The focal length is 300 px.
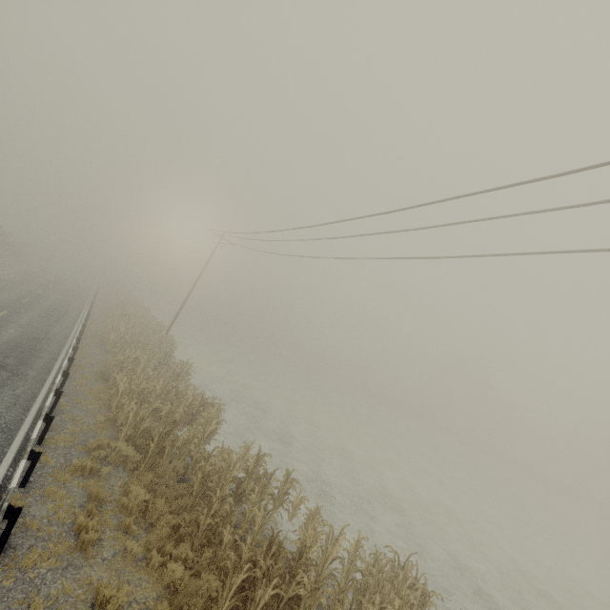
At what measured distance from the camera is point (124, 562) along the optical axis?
688cm

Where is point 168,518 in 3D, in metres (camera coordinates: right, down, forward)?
(-3.75, 5.86, 8.35)

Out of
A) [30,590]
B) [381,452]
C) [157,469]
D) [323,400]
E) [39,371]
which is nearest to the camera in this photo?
[30,590]

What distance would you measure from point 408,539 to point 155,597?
39.0 ft

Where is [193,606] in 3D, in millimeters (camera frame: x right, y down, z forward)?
(-2398, 6514, 6586)

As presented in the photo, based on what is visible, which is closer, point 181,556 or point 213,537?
point 181,556

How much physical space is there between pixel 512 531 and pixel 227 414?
22.0 m

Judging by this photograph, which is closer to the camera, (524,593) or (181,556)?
(181,556)

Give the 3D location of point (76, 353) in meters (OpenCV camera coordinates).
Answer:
(-13.16, 2.77, 17.58)

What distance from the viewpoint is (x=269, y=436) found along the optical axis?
1912 centimetres

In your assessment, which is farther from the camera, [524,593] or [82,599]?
[524,593]

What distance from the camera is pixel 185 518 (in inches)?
333

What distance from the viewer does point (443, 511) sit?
19.6 metres

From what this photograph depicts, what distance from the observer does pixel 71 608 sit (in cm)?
560

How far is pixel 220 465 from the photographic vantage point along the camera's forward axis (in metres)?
10.5

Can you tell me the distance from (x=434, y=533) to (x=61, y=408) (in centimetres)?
1838

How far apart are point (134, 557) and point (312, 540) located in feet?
14.3

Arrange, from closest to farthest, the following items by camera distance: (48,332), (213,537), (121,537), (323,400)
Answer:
1. (121,537)
2. (213,537)
3. (48,332)
4. (323,400)

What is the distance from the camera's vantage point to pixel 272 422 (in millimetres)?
21859
